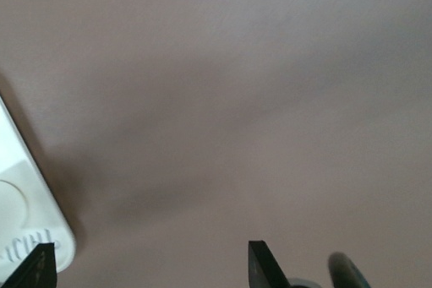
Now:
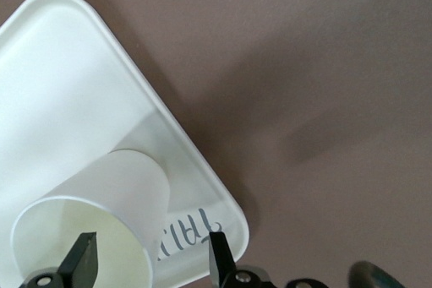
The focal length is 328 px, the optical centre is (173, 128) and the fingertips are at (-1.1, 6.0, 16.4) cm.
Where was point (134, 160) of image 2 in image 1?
[3, 191]
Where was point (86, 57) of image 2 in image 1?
out of view
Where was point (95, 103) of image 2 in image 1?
out of view
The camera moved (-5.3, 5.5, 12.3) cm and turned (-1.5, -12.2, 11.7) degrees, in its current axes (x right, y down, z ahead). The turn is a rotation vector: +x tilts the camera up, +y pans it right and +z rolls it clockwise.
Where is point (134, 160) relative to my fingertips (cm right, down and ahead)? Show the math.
Same point in image 1: (3, 191)
Lens distortion: small
Corrected for the turn = (3, 191) rotated by (1.5, 12.2, -11.7) degrees = (98, 201)
Disparity in y = 201 - 160 = 41 px
Pixels from centre = 201 - 128 = 73 px
Depth = (focal length * move down - pixels from centre * move ahead) / disparity = (328 * 5.5 - 73 * 12.3) / 41 = (1804 - 897.9) / 41 = 906.1 / 41 = 22.1 cm
Right of the camera = (x - centre x) * depth / focal length = (134 - 173) * 22.1 / 328 = -2.6 cm
Down from the camera = (y - centre y) * depth / focal length = (160 - 128) * 22.1 / 328 = 2.2 cm
Offset = (right, down, depth) - fingertips = (-2.6, 2.2, 22.1) - (-1.1, 6.0, 16.4) = (-1.5, -3.8, 5.7) cm
Is that point where the fingertips would close? no
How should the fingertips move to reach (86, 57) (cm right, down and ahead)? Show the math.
Same point in image 1: out of view, so can't triangulate
Depth by eye ~ 21.3 cm
Right of the camera = (x - centre x) * depth / focal length = (86 - 173) * 21.3 / 328 = -5.6 cm
Down from the camera = (y - centre y) * depth / focal length = (57 - 128) * 21.3 / 328 = -4.6 cm
Offset = (right, down, depth) - fingertips = (-5.6, -4.6, 21.3) - (-1.1, 6.0, 16.4) = (-4.5, -10.6, 4.9) cm
Is that point where the fingertips would close? no
